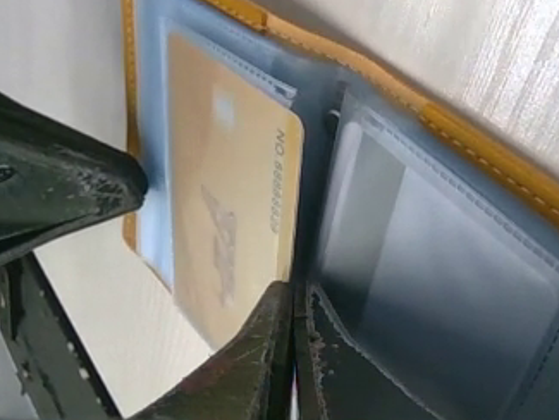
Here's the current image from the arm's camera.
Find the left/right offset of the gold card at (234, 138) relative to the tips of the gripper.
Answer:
From here, 0.013 m left.
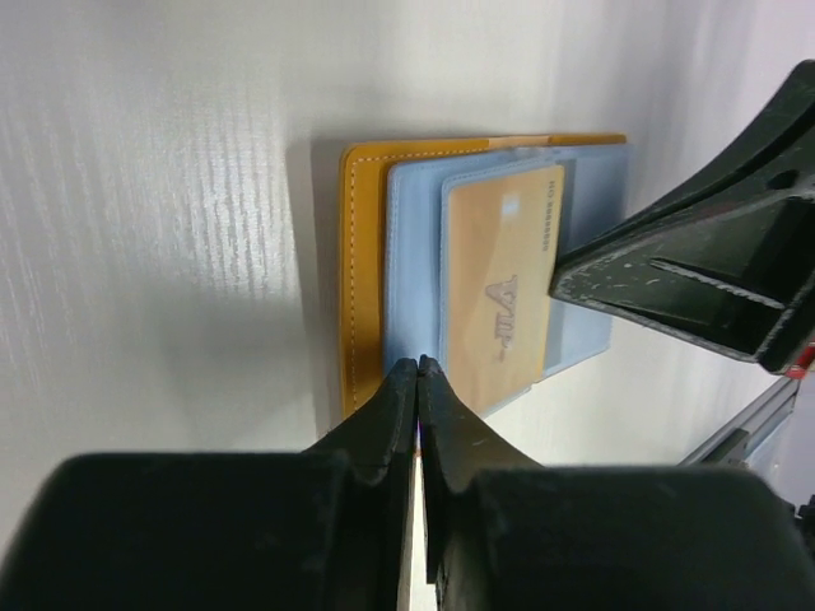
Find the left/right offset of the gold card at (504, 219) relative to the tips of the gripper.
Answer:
From here, 0.028 m right.
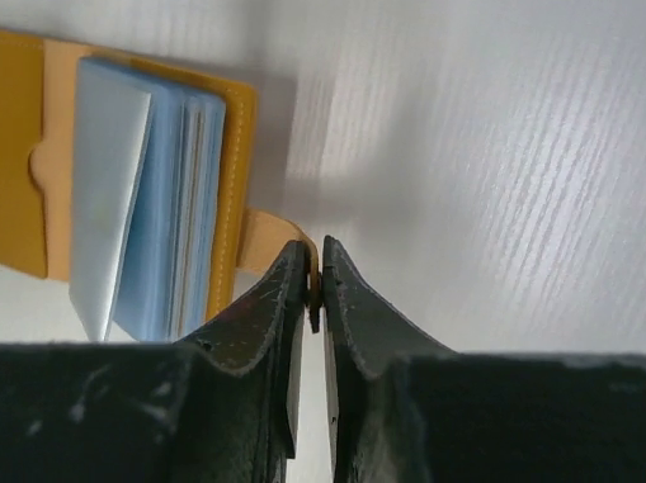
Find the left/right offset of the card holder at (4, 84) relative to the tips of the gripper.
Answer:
From here, 0.124 m left.
